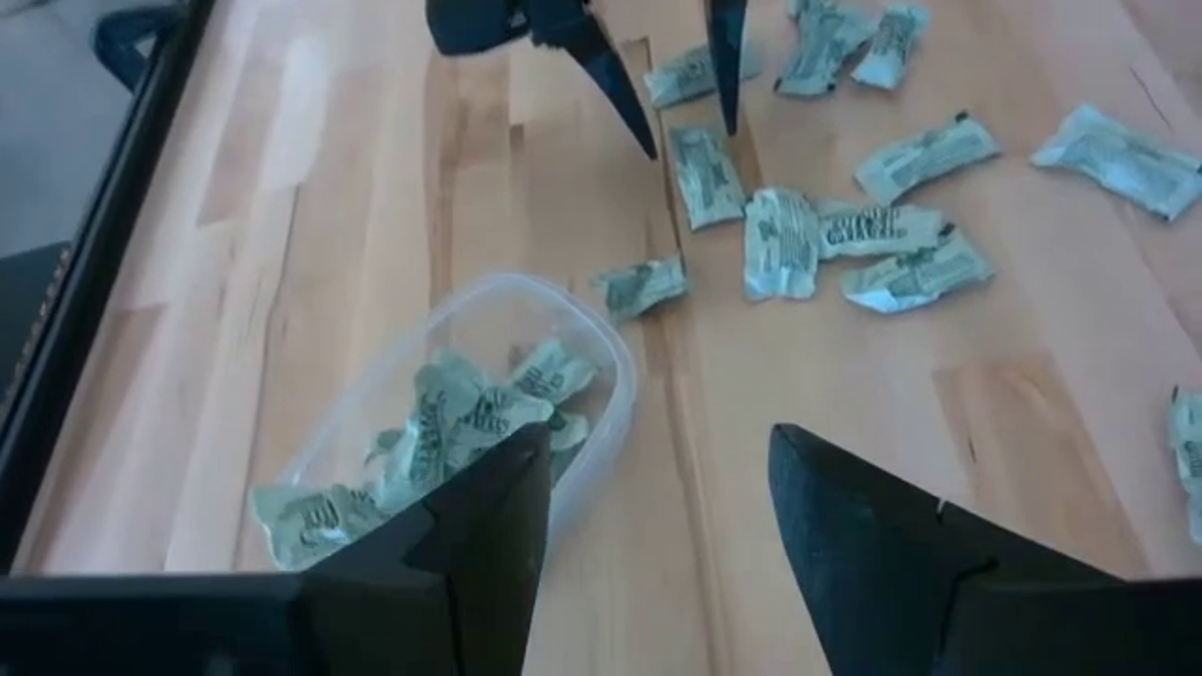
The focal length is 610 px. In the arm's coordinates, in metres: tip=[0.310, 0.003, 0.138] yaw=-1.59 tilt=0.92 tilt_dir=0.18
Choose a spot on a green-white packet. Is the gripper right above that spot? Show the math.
Green-white packet: pixel (1133, 166)
Where the gripper would land: (726, 582)
Error right in the picture ≈ 0.177 m
Error up in the picture ≈ 0.146 m
Picture right, in the arm's axes = (cos(yaw), sin(yaw)) = (cos(-1.59), sin(-1.59)) = (-0.019, -1.000)
Picture up, in the arm's axes = (-sin(yaw), cos(yaw)) = (1.000, -0.019)
Move = error right × picture right + error up × picture up = 0.177 × (-0.019, -1.000) + 0.146 × (1.000, -0.019) = (0.143, -0.180) m
Goal = tip + move = (0.310, 0.003) + (0.143, -0.180) = (0.453, -0.177) m
Distance to move = √(0.143² + (-0.180)²) = 0.230 m
Lined up (within 0.02 m)? 0.230 ≥ 0.02, so no
